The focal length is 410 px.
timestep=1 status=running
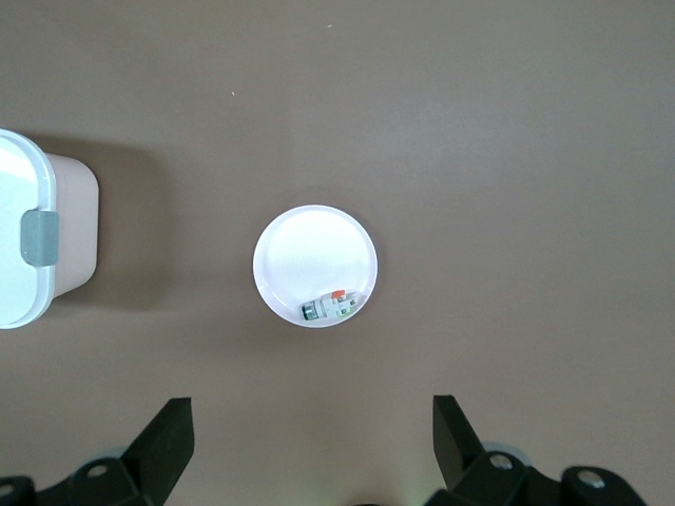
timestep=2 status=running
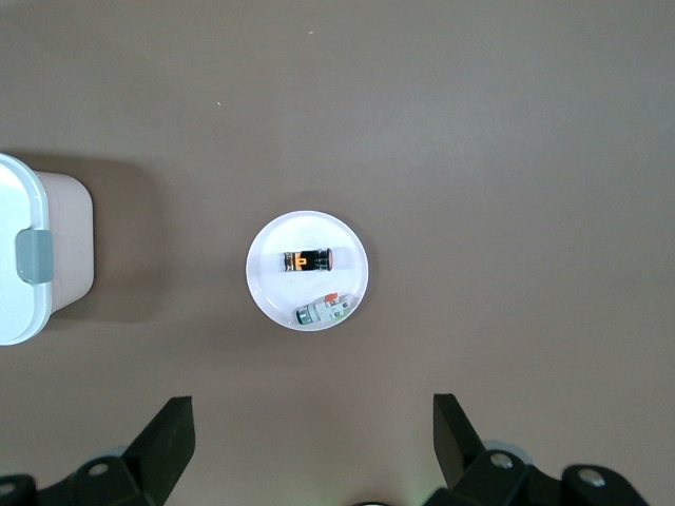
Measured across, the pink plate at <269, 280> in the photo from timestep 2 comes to 18.6 centimetres.
